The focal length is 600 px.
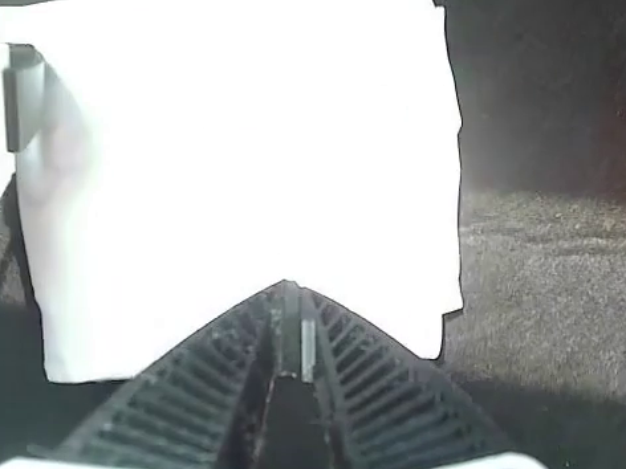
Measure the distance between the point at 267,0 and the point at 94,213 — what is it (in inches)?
4.52

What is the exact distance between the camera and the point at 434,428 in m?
0.092

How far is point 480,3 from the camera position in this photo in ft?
0.795

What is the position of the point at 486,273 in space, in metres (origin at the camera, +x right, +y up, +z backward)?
(0.075, -0.017, -0.261)

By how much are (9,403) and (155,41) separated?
183mm

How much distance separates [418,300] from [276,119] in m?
0.095

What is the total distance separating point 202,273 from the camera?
0.815 ft

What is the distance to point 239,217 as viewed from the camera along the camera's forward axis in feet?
0.800

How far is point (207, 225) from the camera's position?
0.246 metres

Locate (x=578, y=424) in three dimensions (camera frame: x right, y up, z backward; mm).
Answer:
(116, -83, -268)

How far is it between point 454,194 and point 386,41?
0.228 ft

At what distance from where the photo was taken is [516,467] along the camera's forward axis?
81mm

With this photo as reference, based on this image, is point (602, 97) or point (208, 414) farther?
point (602, 97)

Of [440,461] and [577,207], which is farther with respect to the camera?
[577,207]

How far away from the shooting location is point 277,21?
24.6cm

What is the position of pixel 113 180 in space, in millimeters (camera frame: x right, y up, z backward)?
(-82, 22, -247)

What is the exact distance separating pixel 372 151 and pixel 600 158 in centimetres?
9.4

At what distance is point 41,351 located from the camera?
28.7 cm

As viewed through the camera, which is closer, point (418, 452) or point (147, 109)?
point (418, 452)

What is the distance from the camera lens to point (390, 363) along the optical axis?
0.109 metres

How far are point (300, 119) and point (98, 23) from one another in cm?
9.6
